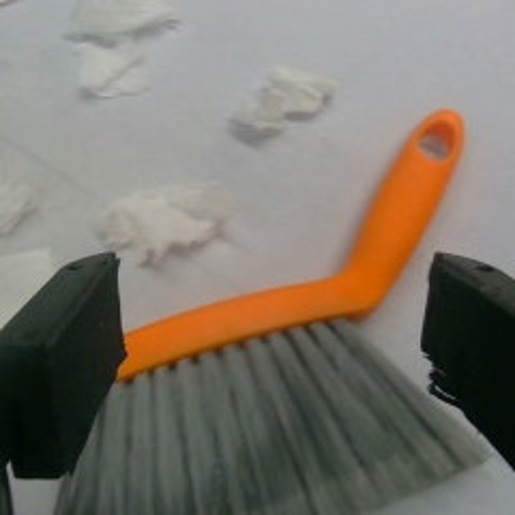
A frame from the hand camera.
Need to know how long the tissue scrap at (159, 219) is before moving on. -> 5.5 cm
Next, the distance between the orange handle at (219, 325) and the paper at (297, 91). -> 13.1 cm
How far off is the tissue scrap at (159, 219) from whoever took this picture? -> 19.3 cm
